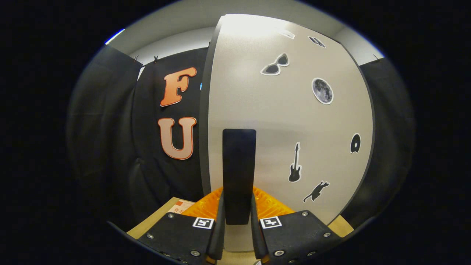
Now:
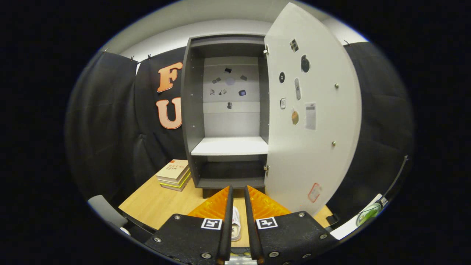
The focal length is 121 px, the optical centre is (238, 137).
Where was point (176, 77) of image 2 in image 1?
[187, 88]
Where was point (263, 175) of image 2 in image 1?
hidden
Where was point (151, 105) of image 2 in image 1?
[152, 123]
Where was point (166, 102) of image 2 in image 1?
[172, 122]
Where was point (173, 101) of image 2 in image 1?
[181, 121]
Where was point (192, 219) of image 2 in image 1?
on the gripper
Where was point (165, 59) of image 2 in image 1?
[174, 63]
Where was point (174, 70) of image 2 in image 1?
[185, 77]
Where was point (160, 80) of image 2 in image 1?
[165, 89]
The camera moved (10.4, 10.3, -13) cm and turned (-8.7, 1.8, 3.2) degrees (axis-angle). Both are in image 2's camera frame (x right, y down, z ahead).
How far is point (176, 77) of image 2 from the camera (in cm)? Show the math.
Match in image 1: (187, 88)
Lens distortion: too large to triangulate
Depth by eye ≈ 75.2 cm
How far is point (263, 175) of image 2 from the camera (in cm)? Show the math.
Match in image 1: hidden, so can't triangulate
Depth by eye ≈ 59.5 cm
